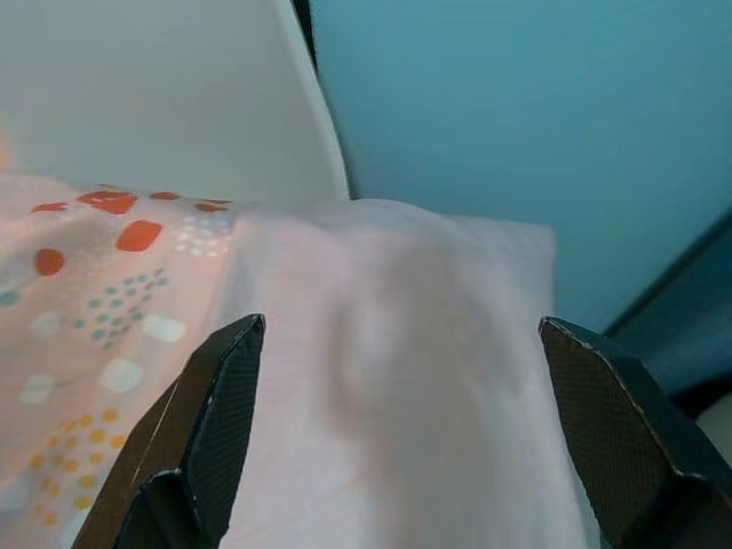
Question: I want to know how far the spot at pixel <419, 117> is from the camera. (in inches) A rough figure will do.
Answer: 16 inches from the camera.

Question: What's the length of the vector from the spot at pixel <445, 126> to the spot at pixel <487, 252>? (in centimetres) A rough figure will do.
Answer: I'd say 14 centimetres.

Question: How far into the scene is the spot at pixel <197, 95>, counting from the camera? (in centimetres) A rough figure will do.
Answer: The depth is 38 centimetres.

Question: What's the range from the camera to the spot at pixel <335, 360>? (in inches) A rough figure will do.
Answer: Depth: 10 inches.

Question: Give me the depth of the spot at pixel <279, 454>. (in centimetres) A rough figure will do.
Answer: About 23 centimetres from the camera.

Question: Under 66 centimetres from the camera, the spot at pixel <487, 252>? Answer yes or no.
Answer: Yes

